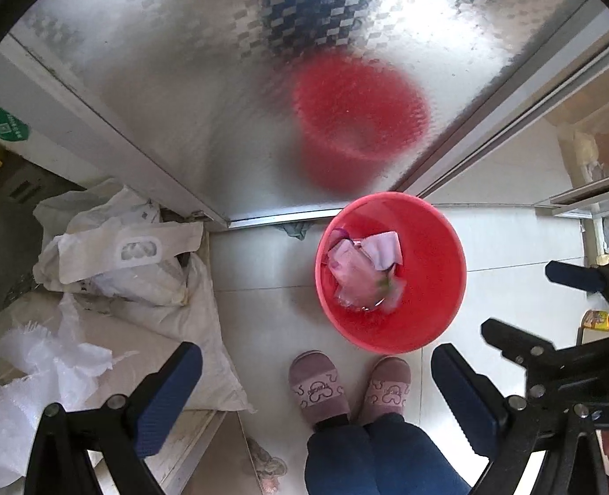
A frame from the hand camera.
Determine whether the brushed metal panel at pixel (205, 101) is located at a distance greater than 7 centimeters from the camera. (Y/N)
Y
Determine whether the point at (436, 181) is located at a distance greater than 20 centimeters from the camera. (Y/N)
Y
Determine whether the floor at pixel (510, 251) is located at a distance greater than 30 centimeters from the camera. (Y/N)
Y
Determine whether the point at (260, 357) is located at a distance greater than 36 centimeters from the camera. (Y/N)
Y
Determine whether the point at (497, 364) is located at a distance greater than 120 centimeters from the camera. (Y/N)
N
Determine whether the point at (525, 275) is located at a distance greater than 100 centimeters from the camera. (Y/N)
N
